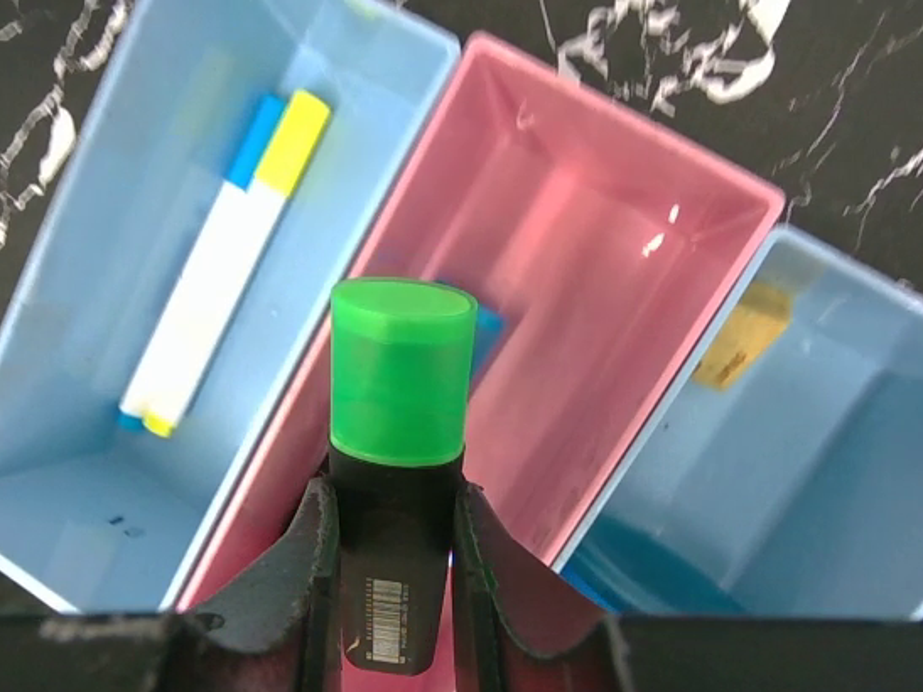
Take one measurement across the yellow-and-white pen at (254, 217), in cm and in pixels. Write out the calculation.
Real size ≈ 12.2 cm
Opposite edges: (150, 431), (313, 97)
Size in the image = √((313 − 150)² + (431 − 97)²) = 372 px
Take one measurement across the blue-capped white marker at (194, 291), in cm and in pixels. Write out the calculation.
Real size ≈ 12.0 cm
Opposite edges: (132, 427), (282, 102)
Size in the image = √((282 − 132)² + (427 − 102)²) = 358 px
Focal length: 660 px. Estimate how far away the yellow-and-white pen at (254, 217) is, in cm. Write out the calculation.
Distance = focal length × real size ÷ size in the image = 660 × 12.2 ÷ 372 = 21.6 cm
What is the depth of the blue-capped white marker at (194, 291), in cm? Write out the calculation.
Distance = focal length × real size ÷ size in the image = 660 × 12.0 ÷ 358 = 22.1 cm
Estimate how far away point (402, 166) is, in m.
0.145
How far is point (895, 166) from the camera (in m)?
0.193
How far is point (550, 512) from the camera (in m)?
0.172
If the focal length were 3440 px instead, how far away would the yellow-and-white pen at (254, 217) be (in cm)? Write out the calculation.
Distance = focal length × real size ÷ size in the image = 3440 × 12.2 ÷ 372 = 112.8 cm
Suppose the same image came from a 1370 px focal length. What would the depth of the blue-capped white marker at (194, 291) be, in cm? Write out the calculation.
Distance = focal length × real size ÷ size in the image = 1370 × 12.0 ÷ 358 = 45.9 cm
